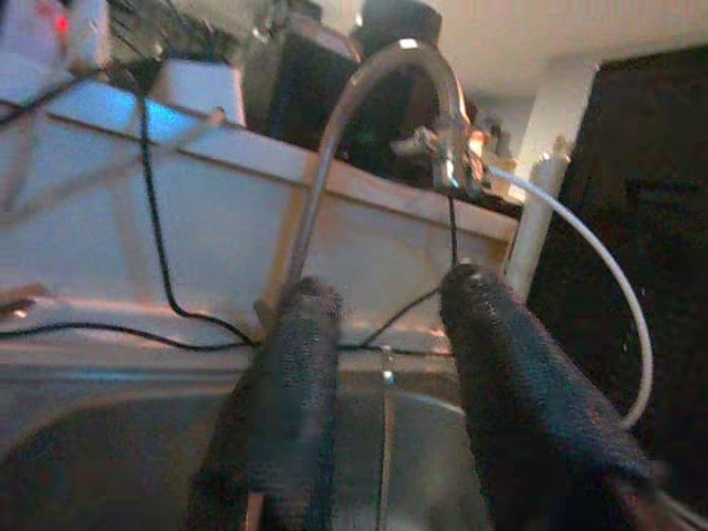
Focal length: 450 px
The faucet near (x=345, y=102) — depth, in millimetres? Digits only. 427
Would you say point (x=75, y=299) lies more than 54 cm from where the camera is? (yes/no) No
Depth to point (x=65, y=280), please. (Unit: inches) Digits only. 15.9
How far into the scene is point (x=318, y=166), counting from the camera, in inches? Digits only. 17.9
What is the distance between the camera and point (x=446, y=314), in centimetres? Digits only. 9.5
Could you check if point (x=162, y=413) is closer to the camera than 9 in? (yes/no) No
